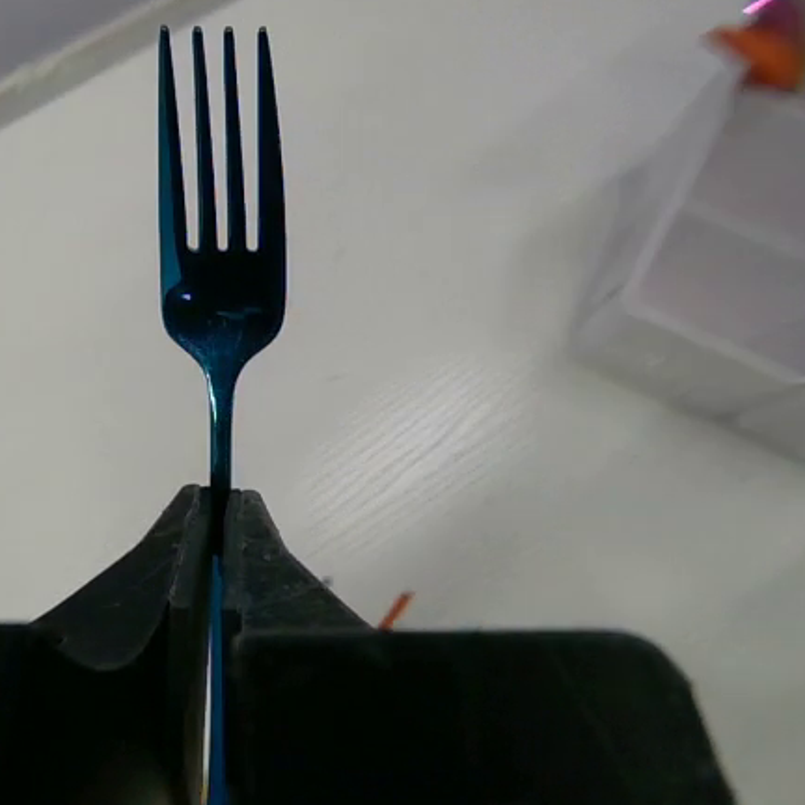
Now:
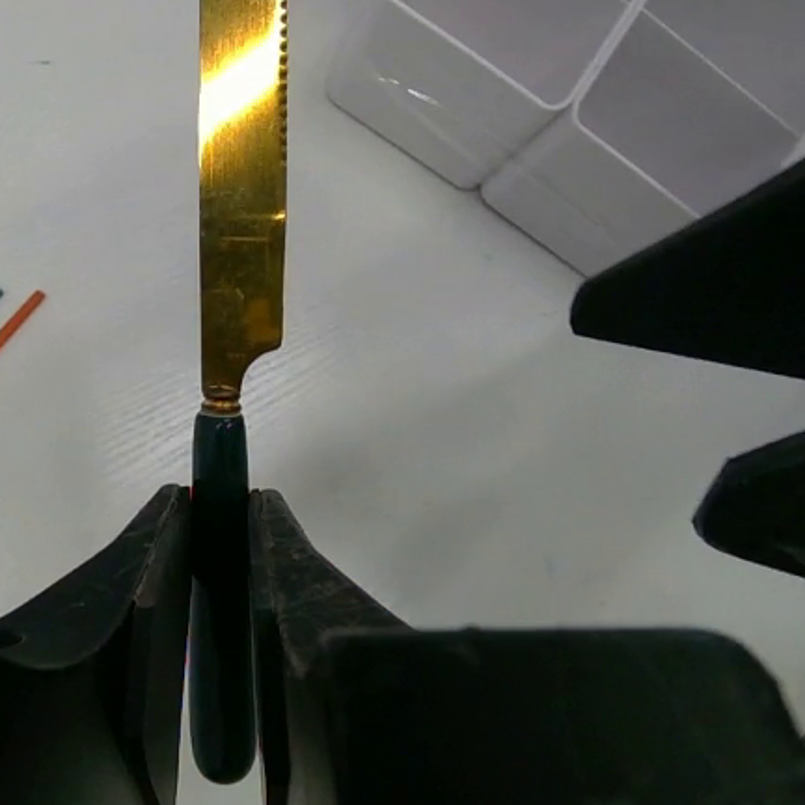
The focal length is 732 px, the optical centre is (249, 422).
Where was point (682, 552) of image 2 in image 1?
out of view
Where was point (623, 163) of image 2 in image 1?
out of view
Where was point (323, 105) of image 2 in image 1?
[565, 365]
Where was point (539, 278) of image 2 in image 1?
[799, 491]
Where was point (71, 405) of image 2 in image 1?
hidden
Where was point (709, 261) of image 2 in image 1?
moved
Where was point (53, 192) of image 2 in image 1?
[356, 496]
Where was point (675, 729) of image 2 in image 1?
on the gripper
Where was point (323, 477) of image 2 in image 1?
hidden
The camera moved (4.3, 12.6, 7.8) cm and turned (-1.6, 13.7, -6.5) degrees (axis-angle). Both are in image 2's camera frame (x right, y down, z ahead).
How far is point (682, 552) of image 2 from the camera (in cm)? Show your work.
In image 1: out of view, so can't triangulate
Depth by eye ≈ 35.6 cm
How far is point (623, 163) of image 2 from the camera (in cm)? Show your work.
In image 1: out of view, so can't triangulate
Depth by eye ≈ 30.5 cm
